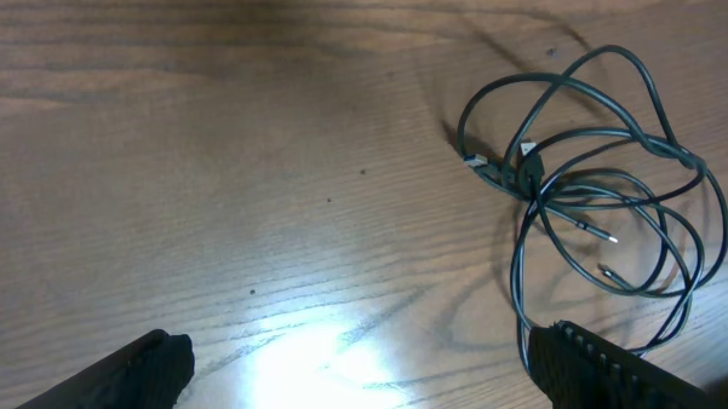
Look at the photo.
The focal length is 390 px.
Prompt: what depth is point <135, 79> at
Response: 24.9 centimeters

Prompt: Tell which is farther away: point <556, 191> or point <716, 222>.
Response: Point <716, 222>

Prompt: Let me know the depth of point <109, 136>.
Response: 24.6 centimeters

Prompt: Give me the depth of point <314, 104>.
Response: 27.9 centimeters

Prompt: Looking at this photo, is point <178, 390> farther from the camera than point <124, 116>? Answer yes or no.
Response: No

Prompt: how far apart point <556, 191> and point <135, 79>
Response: 32.3 centimeters

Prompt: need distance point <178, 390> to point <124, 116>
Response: 21.6 centimeters

